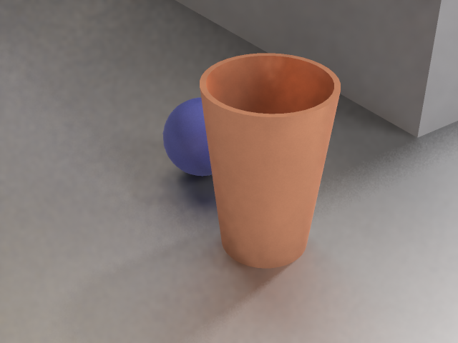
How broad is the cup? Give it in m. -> 0.056
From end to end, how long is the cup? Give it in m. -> 0.107
